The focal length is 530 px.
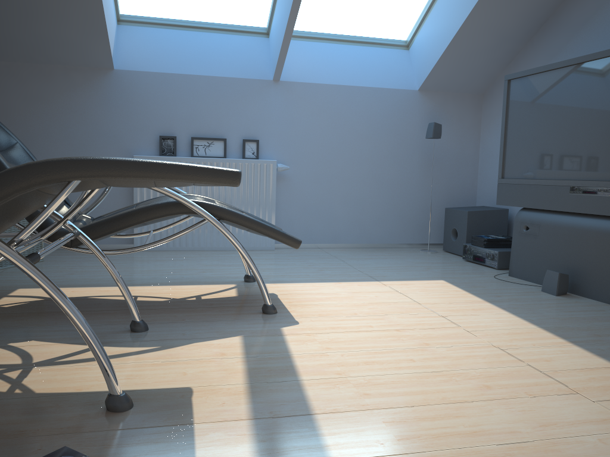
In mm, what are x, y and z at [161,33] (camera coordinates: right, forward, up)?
(-1254, 4624, 1708)

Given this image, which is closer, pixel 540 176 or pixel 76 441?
pixel 76 441

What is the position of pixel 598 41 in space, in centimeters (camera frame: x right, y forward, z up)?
(207, 372, 132)

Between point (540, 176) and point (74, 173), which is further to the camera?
point (540, 176)

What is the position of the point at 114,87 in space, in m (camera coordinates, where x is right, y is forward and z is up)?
(-1.58, 4.38, 1.17)

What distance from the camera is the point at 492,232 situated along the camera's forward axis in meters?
4.61

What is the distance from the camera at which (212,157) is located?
4.57 meters

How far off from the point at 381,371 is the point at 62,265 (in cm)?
272

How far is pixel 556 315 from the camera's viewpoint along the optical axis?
270 centimetres

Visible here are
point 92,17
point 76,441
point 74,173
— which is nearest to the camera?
point 76,441

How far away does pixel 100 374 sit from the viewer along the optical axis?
5.77ft

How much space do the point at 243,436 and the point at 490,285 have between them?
2.47 m

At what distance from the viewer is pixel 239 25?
4825mm

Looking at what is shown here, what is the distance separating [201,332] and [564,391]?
1.39 metres

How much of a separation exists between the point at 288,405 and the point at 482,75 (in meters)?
4.17

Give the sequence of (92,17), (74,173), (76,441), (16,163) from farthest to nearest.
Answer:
1. (92,17)
2. (16,163)
3. (74,173)
4. (76,441)

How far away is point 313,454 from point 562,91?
9.85 feet

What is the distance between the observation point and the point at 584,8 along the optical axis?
12.6 feet

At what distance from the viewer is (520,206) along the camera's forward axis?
146 inches

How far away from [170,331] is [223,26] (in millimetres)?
3404

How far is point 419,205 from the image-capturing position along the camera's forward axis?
16.8ft

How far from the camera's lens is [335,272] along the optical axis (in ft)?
12.2
